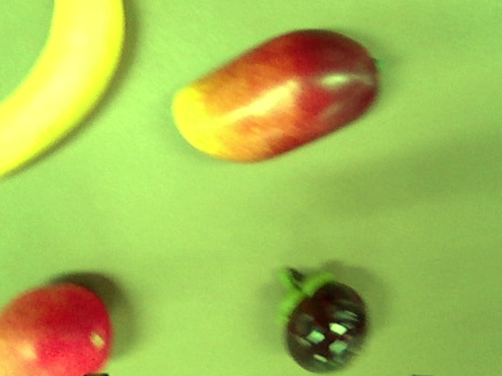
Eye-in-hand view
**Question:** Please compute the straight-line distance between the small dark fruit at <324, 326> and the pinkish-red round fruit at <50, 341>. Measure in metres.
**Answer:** 0.173 m

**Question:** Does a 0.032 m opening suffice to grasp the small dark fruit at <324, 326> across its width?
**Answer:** no

